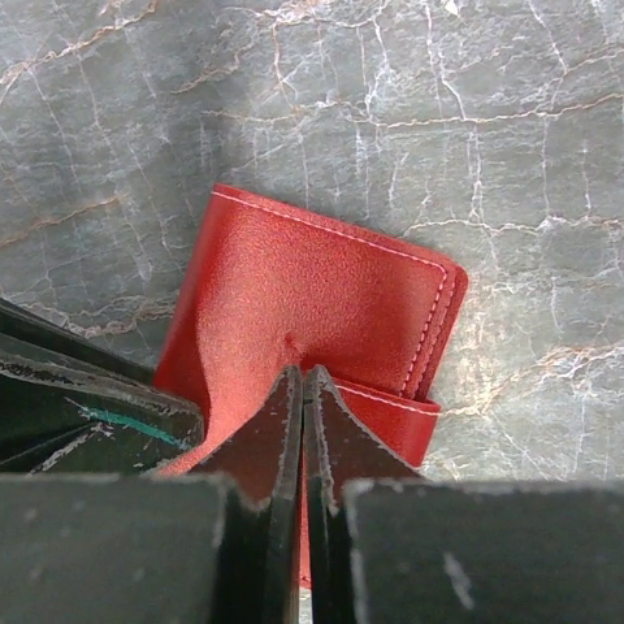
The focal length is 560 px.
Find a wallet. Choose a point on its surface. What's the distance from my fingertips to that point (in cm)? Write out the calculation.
Where the fingertips would meet: at (304, 377), depth ≈ 15.0 cm
Wallet: at (311, 291), depth ≈ 15.7 cm
Ahead = object depth - fingertip depth = 15.7 - 15.0 = 0.7 cm
Right of the fingertips ≈ 0.2 cm
Down from the fingertips ≈ -2.3 cm
Total distance = √(ahead² + right² + down²) = √(0.7² + 0.2² + (-2.3)²) = 2.4 cm
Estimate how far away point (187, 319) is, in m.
0.16
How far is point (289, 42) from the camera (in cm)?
16.6
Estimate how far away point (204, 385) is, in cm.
16.4
